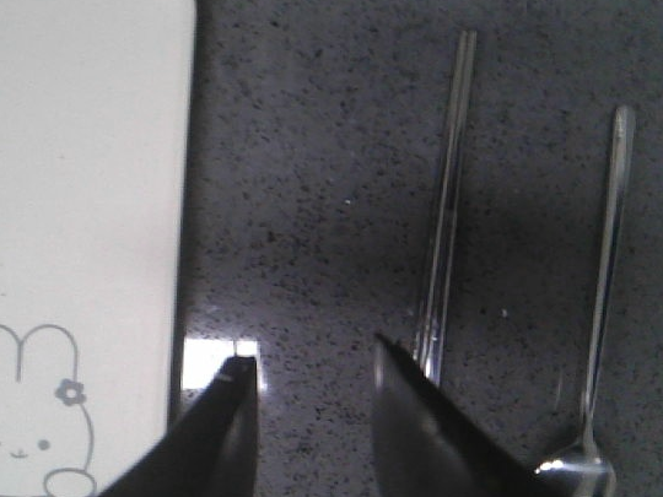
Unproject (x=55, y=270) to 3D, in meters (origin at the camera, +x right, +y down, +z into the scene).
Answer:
(-0.112, 0.009, 0.243)

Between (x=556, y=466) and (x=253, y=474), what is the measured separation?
0.190 metres

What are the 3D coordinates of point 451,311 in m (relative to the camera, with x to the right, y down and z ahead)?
(0.050, 0.026, 0.256)

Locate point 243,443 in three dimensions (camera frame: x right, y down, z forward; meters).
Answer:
(-0.014, 0.031, 0.096)

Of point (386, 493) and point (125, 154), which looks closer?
point (386, 493)

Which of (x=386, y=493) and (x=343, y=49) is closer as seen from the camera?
(x=386, y=493)

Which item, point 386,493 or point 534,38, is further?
point 534,38

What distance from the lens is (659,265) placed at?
0.860 feet

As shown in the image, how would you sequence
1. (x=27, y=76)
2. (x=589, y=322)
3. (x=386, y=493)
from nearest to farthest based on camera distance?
(x=386, y=493)
(x=27, y=76)
(x=589, y=322)

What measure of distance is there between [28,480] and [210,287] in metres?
0.106

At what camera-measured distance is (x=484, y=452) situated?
7.9cm

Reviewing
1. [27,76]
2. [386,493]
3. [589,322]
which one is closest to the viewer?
[386,493]

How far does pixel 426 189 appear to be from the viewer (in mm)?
254

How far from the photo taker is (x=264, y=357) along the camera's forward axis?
25.1 cm

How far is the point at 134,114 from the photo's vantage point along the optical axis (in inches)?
9.55

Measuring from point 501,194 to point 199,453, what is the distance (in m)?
0.204

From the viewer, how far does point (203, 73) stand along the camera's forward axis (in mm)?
246

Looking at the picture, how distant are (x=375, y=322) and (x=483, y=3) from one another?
0.141 metres

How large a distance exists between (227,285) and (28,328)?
82mm

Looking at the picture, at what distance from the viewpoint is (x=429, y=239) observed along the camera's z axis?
254mm

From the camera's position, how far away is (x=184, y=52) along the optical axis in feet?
0.794

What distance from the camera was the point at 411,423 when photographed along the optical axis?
0.087 metres

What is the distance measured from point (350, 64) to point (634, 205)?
133 millimetres
